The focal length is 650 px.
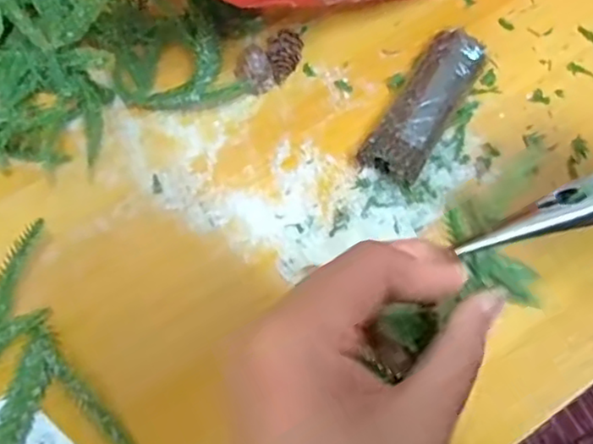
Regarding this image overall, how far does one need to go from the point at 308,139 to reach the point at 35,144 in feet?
0.581

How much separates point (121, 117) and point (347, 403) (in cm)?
33.6

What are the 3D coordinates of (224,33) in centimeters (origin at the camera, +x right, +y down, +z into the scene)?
(-4.7, -13.4, 45.7)

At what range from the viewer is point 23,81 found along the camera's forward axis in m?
0.452

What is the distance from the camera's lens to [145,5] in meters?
0.461

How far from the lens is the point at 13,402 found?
1.310 ft

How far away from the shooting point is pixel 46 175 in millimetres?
463

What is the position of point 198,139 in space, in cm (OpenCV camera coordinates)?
(-6.2, -5.7, 44.6)

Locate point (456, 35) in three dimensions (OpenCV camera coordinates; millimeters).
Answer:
(106, -124, 407)

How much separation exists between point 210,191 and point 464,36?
0.636ft

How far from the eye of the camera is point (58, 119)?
0.461 metres

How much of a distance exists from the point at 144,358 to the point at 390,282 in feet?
0.826

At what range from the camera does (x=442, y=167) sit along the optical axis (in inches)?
15.93

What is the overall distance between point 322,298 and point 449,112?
0.254 meters

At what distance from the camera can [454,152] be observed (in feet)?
1.335

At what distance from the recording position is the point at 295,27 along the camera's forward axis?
45.3 cm

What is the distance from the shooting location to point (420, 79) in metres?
0.403
